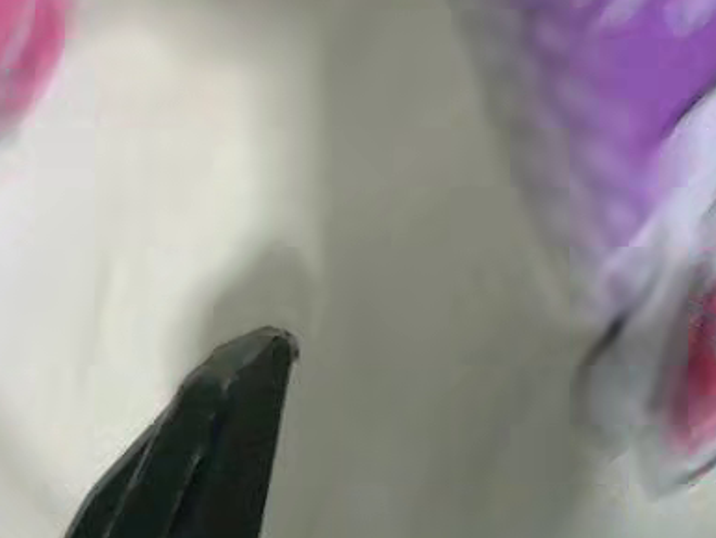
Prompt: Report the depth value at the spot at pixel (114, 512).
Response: 0.076 m

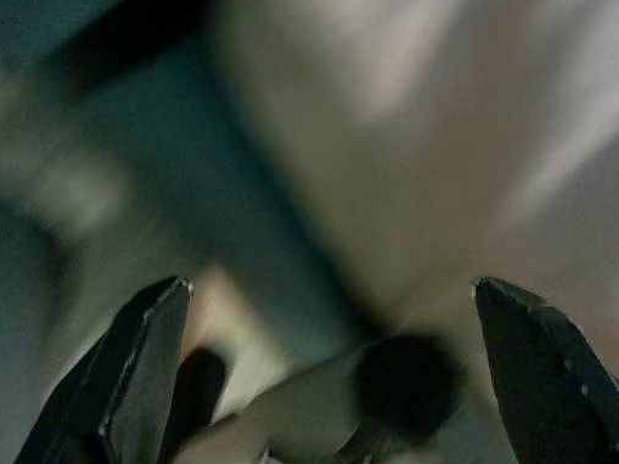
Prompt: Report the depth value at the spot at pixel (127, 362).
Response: 0.077 m

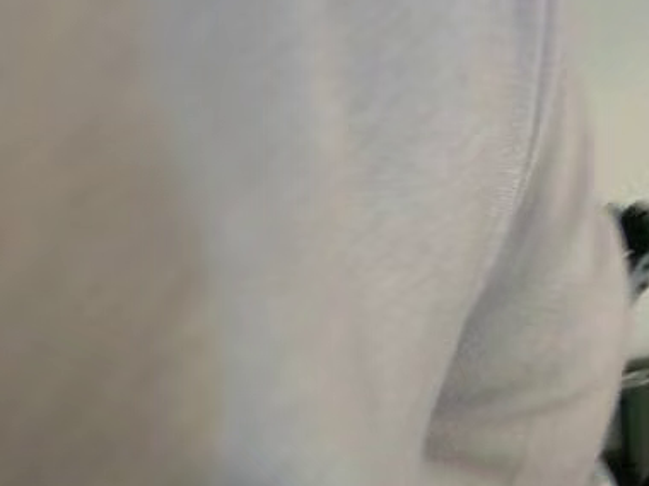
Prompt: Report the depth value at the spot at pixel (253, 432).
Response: 0.065 m

